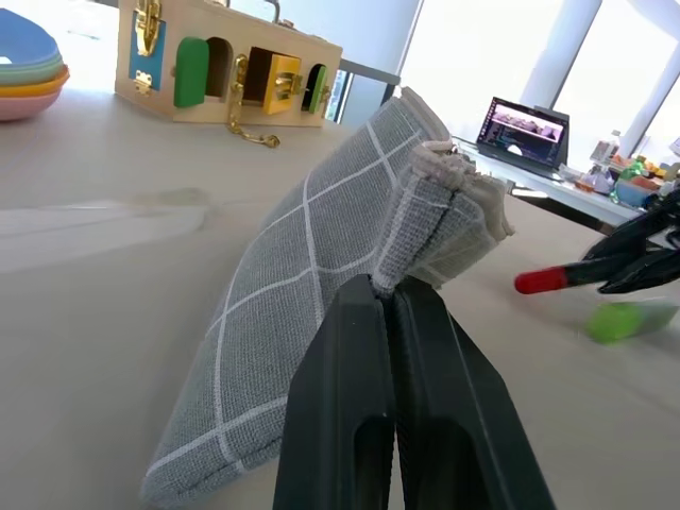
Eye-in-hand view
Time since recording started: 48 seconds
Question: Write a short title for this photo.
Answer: Robot gripper at work on a table

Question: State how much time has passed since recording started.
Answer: 48 seconds have passed since recording started.

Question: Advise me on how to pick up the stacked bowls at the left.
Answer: Grip the stack from the sides and lift it slowly and level so the bowls don't slide apart.

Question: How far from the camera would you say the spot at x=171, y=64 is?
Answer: The spot at x=171, y=64 sits 42.9 cm from the camera.

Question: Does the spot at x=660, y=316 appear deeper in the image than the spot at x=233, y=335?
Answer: yes

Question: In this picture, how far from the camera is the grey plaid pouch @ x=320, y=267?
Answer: The scene depth at the grey plaid pouch @ x=320, y=267 is 13.3 cm.

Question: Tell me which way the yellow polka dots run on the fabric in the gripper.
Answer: The fabric has no yellow polka dots; it is grey with a grid of white lines.

